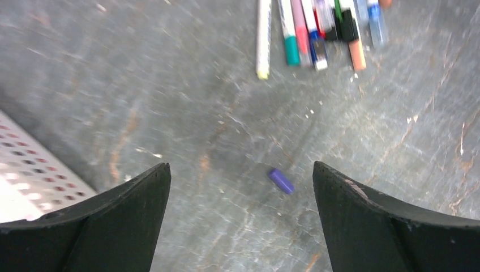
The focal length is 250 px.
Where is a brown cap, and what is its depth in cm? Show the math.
Pixel: (355, 45)
Endpoints: (354, 40), (360, 69)
Apparent span = √((360 − 354)² + (69 − 40)²) = 30 px
Real span ≈ 3.1 cm
Distance = focal length × real span ÷ apparent span = 250 × 3.1 ÷ 30 = 25.8 cm
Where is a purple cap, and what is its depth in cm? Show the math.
Pixel: (275, 175)
Endpoints: (271, 170), (292, 191)
Apparent span = √((292 − 271)² + (191 − 170)²) = 30 px
Real span ≈ 3.3 cm
Distance = focal length × real span ÷ apparent span = 250 × 3.3 ÷ 30 = 27.5 cm
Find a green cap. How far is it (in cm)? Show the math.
Pixel: (290, 41)
Endpoints: (289, 37), (294, 64)
Apparent span = √((294 − 289)² + (64 − 37)²) = 27 px
Real span ≈ 2.9 cm
Distance = focal length × real span ÷ apparent span = 250 × 2.9 ÷ 27 = 26.9 cm
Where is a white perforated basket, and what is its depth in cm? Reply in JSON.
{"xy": [42, 188], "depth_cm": 24.4}
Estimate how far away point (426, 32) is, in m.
0.256
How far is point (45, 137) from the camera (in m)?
0.301
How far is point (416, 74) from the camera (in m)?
0.260
